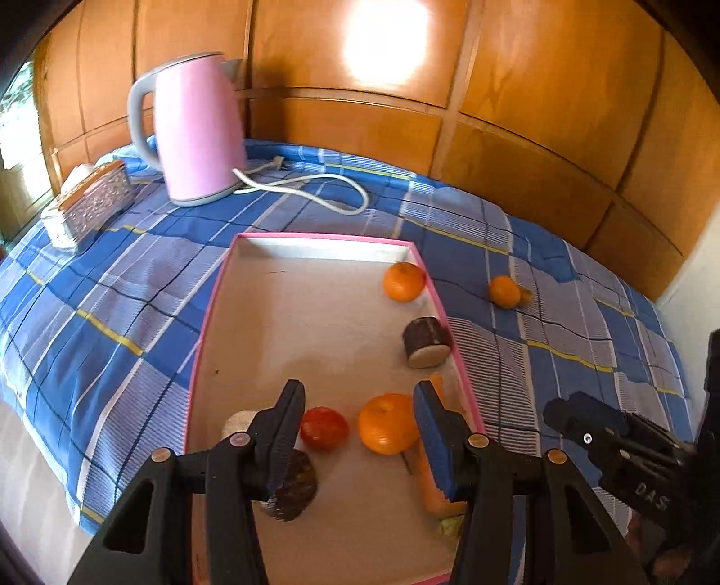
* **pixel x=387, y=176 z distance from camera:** 46.1 centimetres
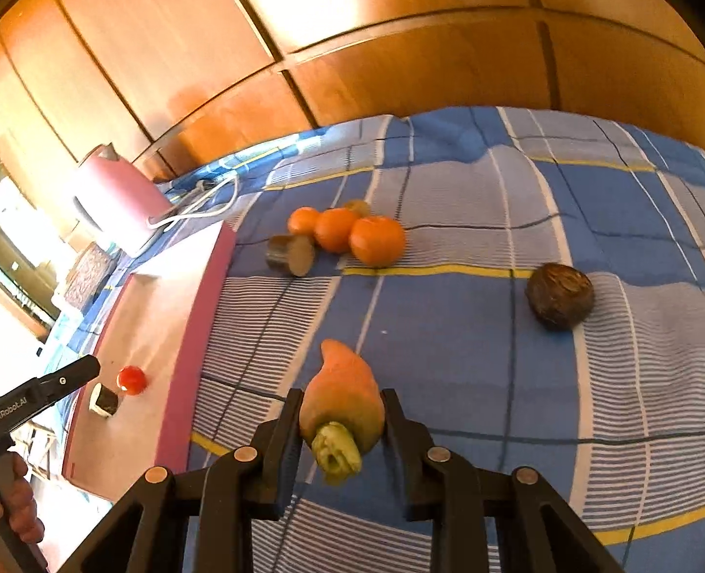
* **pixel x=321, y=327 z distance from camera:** 20.5 centimetres
